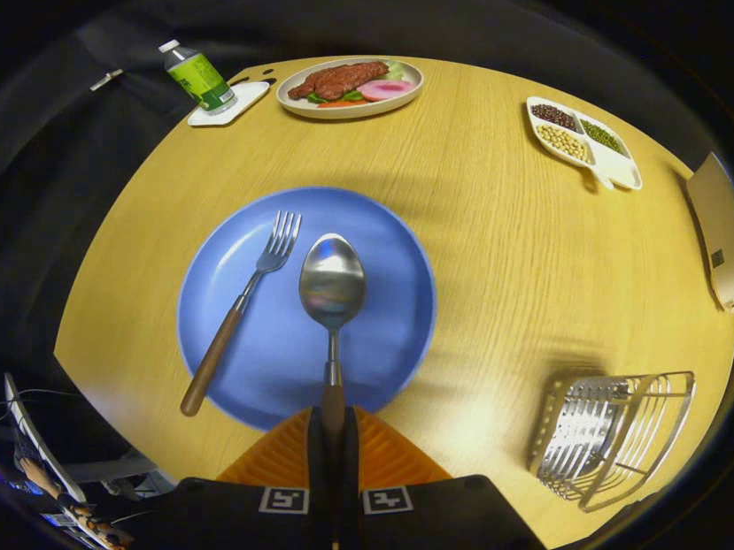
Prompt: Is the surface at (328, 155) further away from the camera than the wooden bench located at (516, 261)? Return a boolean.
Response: true

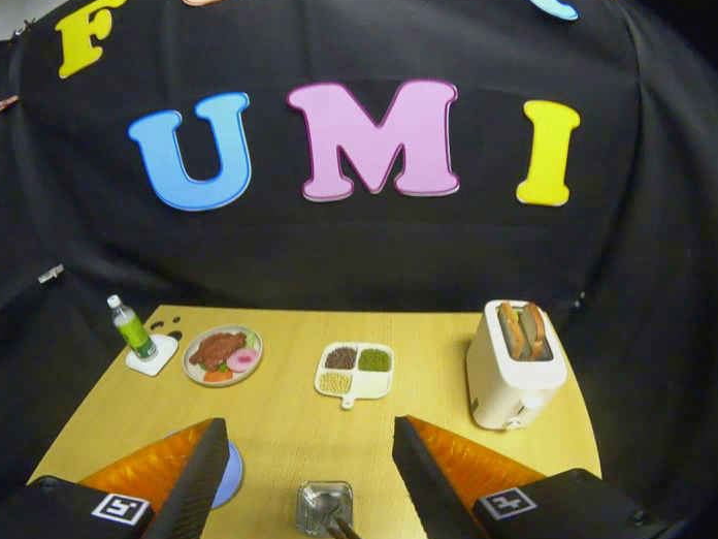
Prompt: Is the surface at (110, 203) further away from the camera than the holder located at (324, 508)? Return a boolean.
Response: true

